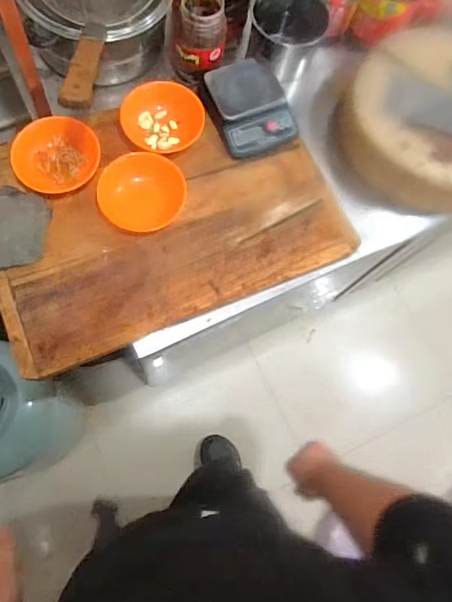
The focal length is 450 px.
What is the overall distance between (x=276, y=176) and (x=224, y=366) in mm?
950

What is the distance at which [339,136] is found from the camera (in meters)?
1.03

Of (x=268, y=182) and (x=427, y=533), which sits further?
(x=268, y=182)

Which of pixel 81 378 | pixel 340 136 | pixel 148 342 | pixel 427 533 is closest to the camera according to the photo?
pixel 427 533

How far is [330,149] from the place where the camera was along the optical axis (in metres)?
1.06

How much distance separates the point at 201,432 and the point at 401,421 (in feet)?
2.79

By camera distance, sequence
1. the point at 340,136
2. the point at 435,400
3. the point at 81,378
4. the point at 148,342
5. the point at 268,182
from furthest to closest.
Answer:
the point at 435,400 > the point at 81,378 > the point at 340,136 > the point at 268,182 > the point at 148,342

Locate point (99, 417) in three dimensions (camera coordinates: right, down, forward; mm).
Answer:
(-449, 407, 1537)

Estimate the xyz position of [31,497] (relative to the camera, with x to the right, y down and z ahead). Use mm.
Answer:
(-618, 620, 1365)

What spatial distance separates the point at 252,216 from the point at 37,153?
1.345ft

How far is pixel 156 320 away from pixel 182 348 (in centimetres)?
90.2

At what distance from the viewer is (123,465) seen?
1.58 metres

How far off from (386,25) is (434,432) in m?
1.53

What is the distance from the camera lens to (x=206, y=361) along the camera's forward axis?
166.9 cm

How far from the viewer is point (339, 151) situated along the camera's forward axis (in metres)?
1.04

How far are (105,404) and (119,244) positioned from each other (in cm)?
91.9

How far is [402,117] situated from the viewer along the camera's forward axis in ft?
3.19

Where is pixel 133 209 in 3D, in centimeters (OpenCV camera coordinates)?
(-16.6, -16.4, 78.5)

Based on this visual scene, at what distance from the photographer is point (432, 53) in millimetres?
915

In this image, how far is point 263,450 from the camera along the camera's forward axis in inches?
66.99

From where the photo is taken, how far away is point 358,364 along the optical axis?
6.208 ft

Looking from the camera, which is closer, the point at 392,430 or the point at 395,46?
the point at 395,46

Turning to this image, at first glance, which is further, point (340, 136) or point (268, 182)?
point (340, 136)
